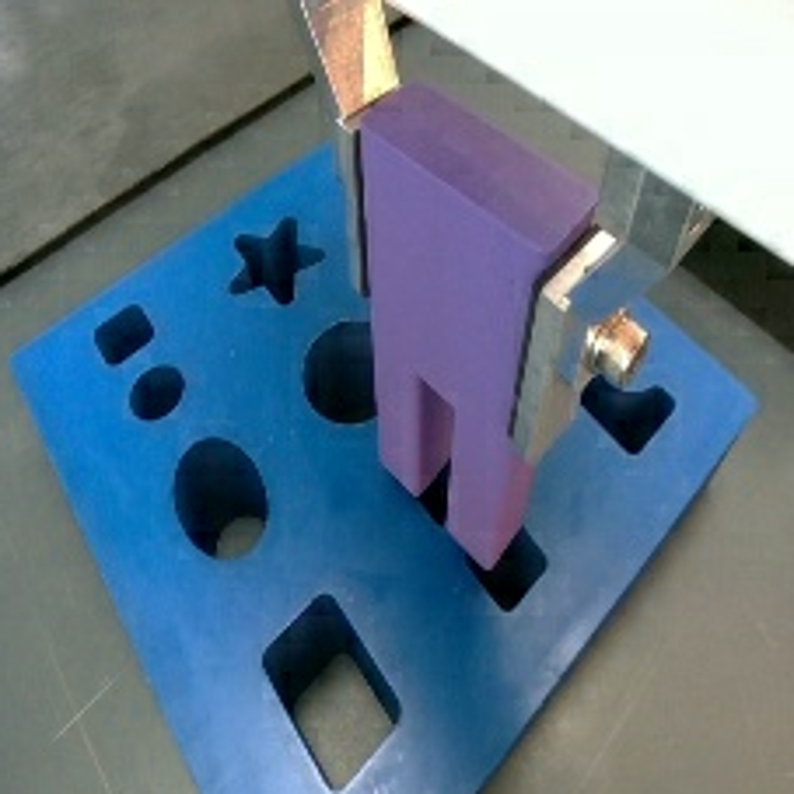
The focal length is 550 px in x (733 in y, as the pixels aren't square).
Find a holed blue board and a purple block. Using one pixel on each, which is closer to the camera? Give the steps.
Holed blue board: pixel (466, 676), depth ≈ 18.1 cm
Purple block: pixel (466, 222), depth ≈ 12.2 cm
Depths: 12.2 < 18.1
Closer to the camera: purple block
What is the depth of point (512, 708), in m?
0.18
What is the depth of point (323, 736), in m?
0.22
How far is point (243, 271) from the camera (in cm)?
26.1
